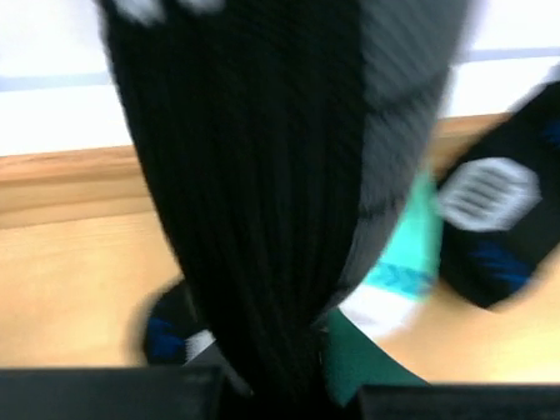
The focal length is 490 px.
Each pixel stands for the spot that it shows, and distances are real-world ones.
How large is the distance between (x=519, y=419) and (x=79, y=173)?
0.894 feet

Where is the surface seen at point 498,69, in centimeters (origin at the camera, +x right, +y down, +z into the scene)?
(20.4, -13.1, 45.1)

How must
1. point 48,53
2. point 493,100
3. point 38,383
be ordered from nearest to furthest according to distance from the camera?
1. point 38,383
2. point 48,53
3. point 493,100

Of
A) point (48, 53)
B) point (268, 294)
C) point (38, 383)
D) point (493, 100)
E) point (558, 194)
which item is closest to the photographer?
point (38, 383)

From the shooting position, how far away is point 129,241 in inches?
11.70

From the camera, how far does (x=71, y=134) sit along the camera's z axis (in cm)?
34.6

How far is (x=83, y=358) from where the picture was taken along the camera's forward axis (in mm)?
256

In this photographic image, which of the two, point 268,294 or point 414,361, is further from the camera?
point 414,361

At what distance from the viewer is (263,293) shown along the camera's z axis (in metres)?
0.063

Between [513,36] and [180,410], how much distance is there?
52.9 cm

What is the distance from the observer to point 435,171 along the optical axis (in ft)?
1.078

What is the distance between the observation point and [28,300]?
270 millimetres

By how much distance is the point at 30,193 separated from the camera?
0.898 feet

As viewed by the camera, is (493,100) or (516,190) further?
(493,100)

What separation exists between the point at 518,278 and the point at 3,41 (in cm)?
37.9

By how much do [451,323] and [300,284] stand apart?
10.00 inches

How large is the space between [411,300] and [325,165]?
0.226 metres

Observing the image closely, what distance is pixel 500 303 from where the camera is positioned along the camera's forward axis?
0.276 m

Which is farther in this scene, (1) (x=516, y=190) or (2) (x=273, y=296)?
(1) (x=516, y=190)

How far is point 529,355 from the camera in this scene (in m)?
0.285

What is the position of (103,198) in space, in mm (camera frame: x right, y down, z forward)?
(-104, -7, 290)

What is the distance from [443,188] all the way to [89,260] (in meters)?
0.219

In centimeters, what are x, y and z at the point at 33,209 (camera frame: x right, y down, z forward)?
(-14.2, 0.0, 28.4)
